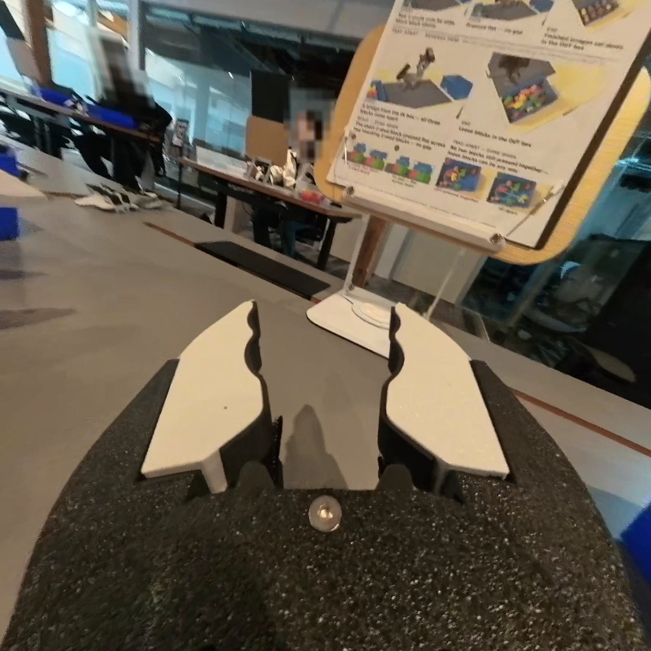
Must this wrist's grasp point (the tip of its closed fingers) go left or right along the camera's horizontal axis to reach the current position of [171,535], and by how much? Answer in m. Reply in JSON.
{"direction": "left", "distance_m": 0.025}

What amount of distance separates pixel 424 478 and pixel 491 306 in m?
4.220

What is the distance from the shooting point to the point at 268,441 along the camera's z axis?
7.6 centimetres

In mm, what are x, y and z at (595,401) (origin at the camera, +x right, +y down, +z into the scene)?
(407, 115, 412)

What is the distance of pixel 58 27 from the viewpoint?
4446 mm

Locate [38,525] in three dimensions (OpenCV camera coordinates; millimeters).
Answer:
(-125, 87, 119)

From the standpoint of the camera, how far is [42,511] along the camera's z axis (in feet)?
0.405

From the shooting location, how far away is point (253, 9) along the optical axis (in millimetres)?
3469

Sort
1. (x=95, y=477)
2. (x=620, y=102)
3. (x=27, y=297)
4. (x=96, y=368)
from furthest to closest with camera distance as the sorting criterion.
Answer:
(x=620, y=102)
(x=27, y=297)
(x=96, y=368)
(x=95, y=477)

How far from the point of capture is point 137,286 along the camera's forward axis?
1.038 feet

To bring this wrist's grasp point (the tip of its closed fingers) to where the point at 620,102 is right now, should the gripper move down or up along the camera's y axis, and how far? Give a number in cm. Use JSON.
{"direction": "up", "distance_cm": 23.0}

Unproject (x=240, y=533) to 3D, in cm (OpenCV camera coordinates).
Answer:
(-1.4, 3.5, 4.6)

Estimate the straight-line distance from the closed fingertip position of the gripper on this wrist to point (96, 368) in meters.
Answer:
0.182

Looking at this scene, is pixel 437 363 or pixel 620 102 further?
pixel 620 102

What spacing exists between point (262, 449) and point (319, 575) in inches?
1.40

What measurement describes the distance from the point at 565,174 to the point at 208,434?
436 millimetres

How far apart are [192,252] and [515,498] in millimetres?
514

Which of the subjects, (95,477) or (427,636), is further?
(95,477)

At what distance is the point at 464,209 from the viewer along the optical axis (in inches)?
13.48

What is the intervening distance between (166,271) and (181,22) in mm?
5957

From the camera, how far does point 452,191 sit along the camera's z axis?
0.345m

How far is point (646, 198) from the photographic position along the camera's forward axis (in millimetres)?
3308

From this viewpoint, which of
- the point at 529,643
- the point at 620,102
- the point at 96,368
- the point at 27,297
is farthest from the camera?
the point at 620,102

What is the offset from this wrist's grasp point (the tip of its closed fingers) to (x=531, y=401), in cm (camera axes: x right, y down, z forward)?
(26.7, 10.8, 21.1)

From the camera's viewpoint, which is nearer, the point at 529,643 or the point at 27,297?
the point at 529,643

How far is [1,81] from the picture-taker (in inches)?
149.52

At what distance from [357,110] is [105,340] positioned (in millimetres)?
411
